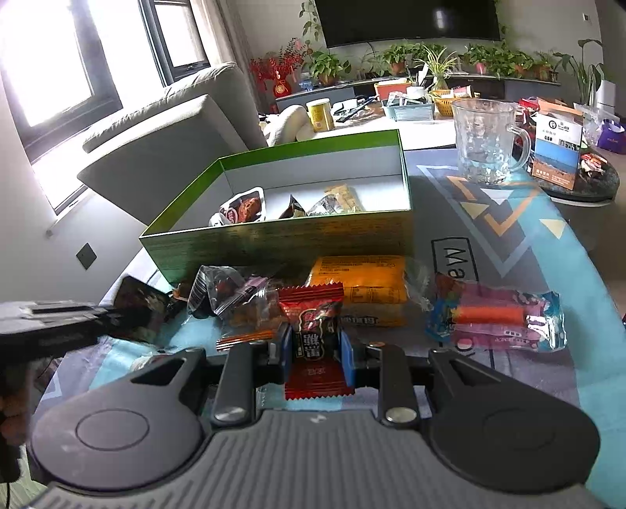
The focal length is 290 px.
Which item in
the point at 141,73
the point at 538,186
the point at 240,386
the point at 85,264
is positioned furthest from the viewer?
the point at 141,73

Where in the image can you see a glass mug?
(489, 141)

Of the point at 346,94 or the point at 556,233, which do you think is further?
the point at 346,94

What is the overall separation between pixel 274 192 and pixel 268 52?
247.6 centimetres

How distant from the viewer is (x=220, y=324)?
24.8 centimetres

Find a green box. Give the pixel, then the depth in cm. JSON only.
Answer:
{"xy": [274, 243], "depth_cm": 23.9}

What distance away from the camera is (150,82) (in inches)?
56.38

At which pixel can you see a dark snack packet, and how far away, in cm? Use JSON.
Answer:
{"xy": [141, 309], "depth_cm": 20.2}

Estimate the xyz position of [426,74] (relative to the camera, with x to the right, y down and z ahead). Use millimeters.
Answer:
(533, -890, 1117)

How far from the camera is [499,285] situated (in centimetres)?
20.6

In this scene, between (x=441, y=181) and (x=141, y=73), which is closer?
(x=441, y=181)

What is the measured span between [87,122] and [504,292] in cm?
166.7

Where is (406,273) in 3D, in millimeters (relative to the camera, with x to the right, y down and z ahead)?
(66, 9, 203)

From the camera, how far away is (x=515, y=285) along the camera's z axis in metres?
0.201

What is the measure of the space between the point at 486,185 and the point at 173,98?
2.386ft

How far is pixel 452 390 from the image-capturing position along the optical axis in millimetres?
61

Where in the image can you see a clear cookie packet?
(235,290)

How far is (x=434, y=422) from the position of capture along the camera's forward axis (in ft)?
0.166

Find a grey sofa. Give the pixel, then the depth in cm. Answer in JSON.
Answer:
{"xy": [176, 129], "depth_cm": 57.5}

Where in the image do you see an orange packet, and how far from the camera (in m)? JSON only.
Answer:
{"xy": [360, 274], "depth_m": 0.204}

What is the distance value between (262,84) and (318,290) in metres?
2.685

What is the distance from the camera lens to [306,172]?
411 millimetres

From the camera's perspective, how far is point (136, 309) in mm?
197
